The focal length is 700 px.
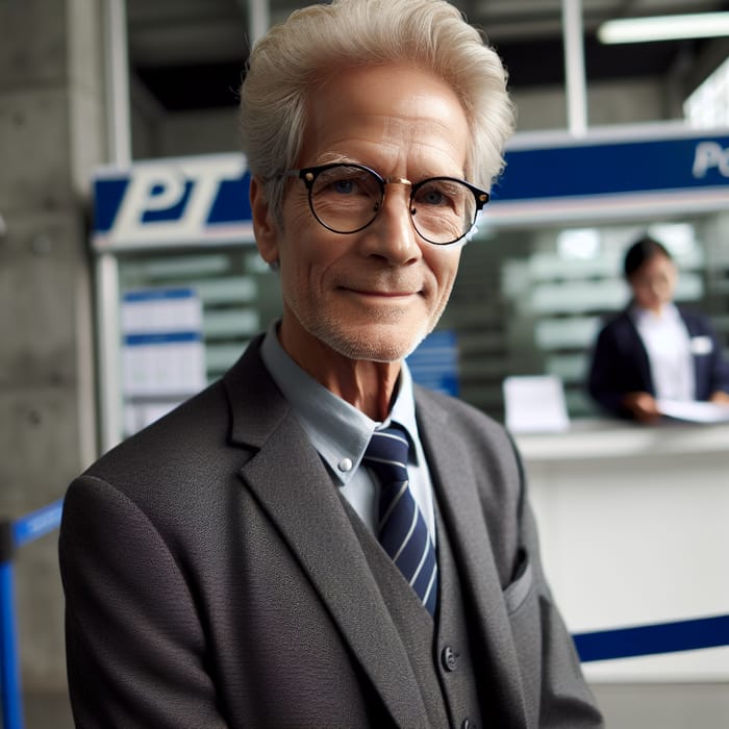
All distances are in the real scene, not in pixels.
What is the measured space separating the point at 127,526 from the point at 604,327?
3577 mm

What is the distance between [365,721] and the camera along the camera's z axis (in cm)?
88

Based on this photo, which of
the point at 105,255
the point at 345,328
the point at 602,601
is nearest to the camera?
the point at 345,328

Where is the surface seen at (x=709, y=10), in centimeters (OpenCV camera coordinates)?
(233, -239, 472)

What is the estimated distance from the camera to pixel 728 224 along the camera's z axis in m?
4.47

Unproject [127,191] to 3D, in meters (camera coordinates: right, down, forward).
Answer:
(-1.49, -1.09, 4.41)

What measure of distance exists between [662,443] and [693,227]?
1.67 meters

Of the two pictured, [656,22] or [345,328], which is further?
[656,22]

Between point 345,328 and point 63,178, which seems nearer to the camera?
point 345,328

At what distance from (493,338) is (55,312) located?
2864 mm

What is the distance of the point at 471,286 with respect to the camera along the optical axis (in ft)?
15.8

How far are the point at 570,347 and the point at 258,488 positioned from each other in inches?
166

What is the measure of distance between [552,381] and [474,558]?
319cm

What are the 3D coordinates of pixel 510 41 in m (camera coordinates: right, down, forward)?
(0.99, -2.20, 4.75)

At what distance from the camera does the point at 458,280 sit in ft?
15.6

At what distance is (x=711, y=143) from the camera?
13.6 ft

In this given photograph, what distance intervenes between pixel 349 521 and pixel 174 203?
3.88 m

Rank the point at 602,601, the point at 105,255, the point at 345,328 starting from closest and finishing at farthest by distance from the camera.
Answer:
the point at 345,328
the point at 602,601
the point at 105,255

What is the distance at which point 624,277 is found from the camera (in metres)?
4.21

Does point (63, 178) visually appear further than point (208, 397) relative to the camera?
Yes

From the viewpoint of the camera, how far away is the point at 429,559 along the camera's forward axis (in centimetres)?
103

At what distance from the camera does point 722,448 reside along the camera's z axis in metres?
3.67

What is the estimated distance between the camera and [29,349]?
4.45 metres
